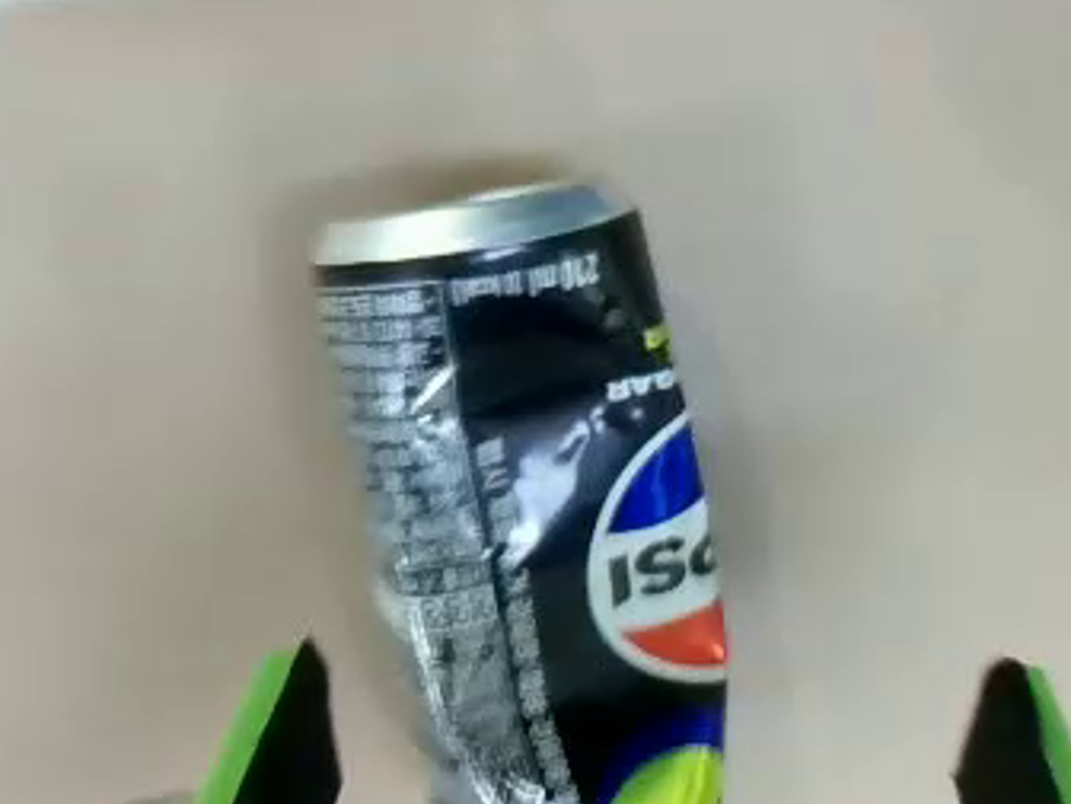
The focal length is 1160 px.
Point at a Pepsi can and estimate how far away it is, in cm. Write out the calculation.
Pixel: (524, 534)
Endpoints: (369, 582), (710, 511)
Apparent size = sqrt((710 - 369)**2 + (582 - 511)**2) = 348 px
Actual size ~ 5.5 cm
Distance from the camera = focal length * actual size / apparent size = 1160 * 5.5 / 348 = 18.3 cm
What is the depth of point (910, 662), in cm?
23.5
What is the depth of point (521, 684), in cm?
17.3
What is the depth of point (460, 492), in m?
0.166
